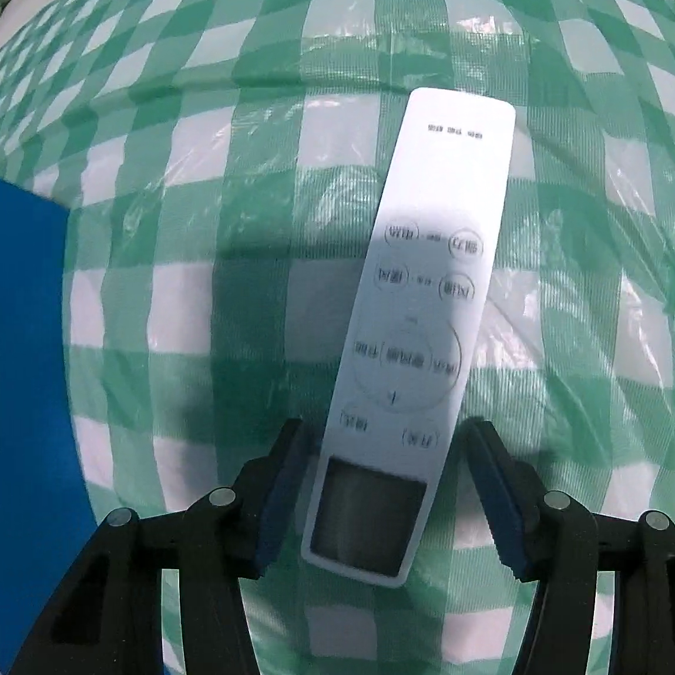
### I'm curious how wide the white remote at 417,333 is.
3.6 centimeters

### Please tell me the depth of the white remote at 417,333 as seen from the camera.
10.0 centimeters

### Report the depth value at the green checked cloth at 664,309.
9.2 centimeters

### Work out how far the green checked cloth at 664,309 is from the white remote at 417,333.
8.2 centimeters

